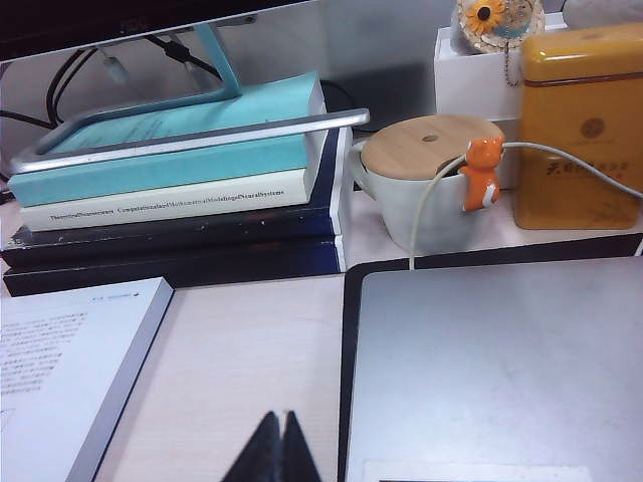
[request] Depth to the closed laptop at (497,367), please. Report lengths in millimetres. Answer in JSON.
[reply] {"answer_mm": 228}
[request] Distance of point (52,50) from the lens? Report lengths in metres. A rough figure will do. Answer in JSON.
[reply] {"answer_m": 0.38}
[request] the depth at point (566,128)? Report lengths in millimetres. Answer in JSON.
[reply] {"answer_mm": 310}
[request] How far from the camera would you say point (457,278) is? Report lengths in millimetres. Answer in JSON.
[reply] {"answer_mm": 287}
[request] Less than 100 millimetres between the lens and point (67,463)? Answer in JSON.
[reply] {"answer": false}
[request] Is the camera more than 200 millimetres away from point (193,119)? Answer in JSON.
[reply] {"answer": true}
